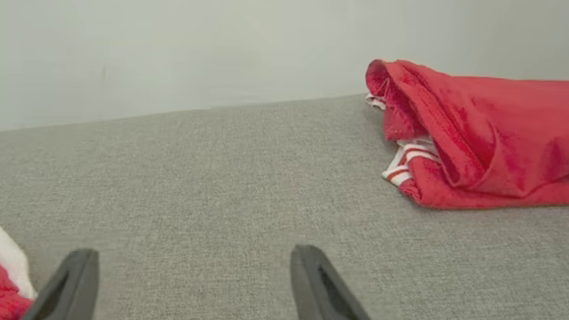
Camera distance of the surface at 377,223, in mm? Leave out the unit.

262

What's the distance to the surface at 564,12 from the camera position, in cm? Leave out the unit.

63.8

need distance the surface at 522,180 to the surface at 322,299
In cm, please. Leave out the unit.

21.0

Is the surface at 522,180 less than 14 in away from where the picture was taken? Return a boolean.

True

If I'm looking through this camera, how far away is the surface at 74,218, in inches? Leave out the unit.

10.5

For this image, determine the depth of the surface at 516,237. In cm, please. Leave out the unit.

25.3

